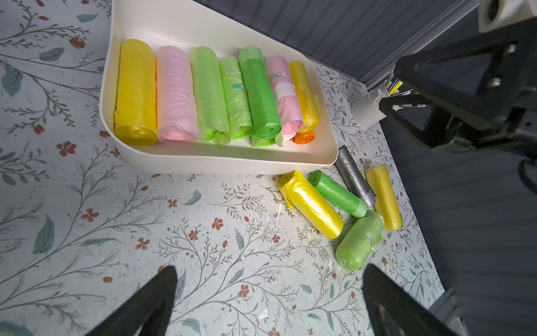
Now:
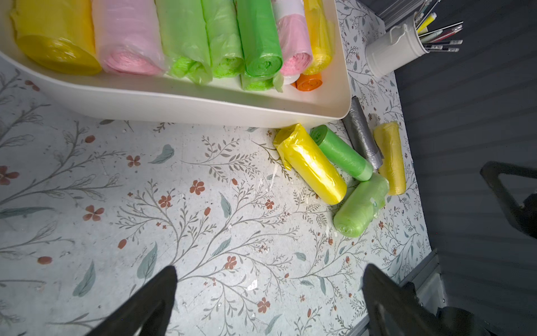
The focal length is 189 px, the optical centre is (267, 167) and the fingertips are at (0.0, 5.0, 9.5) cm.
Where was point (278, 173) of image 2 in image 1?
[282, 212]
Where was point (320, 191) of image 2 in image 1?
[319, 227]
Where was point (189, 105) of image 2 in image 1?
[214, 161]
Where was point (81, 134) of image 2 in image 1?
[139, 185]
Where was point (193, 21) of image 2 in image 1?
[219, 105]
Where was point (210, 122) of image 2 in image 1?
[228, 172]
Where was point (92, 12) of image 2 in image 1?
[157, 107]
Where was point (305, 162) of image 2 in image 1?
[304, 201]
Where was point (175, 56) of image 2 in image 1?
[206, 129]
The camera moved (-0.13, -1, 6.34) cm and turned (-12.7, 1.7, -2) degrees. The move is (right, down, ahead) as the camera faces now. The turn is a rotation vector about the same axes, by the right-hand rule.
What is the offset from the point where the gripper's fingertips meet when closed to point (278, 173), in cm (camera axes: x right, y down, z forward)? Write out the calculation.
In image 1: (282, 212)
Lens distortion: small
Without the rotation = (282, 212) rotated by (12.7, -1.7, 2) degrees = (275, 170)
Disparity in x = 275 - 278 = -3 px, too small to triangulate
Estimated depth ~ 29.2 cm
Right of the camera = (x - centre x) * depth / focal length = (278 - 267) * 29.2 / 189 = 1.7 cm
Down from the camera = (y - centre y) * depth / focal length = (173 - 167) * 29.2 / 189 = 0.9 cm
From the fingertips = (right, down, depth) - fingertips = (1.7, 0.9, 29.2) - (0.0, 5.0, 9.5) = (1.7, -4.1, 19.7) cm
If I closed now, would that point be between the fingertips? no
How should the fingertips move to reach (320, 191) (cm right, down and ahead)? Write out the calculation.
In image 1: (319, 227)
Lens distortion: small
Without the rotation = (319, 227) rotated by (12.7, -1.7, 2) degrees = (310, 185)
Disparity in x = 310 - 320 = -10 px
Pixels from centre = 310 - 267 = 43 px
Depth = (focal length * move right - pixels from centre * move ahead) / disparity = (189 * (-0.13) - 43 * 6.34) / (-10) = (-24.57 - 272.62) / (-10) = -297.19 / (-10) = 29.7 cm
Right of the camera ~ 8.3 cm
Down from the camera ~ 3.5 cm
From the fingertips = (right, down, depth) - fingertips = (8.3, 3.5, 29.7) - (0.0, 5.0, 9.5) = (8.3, -1.5, 20.2) cm
If I closed now, would that point be between the fingertips? no
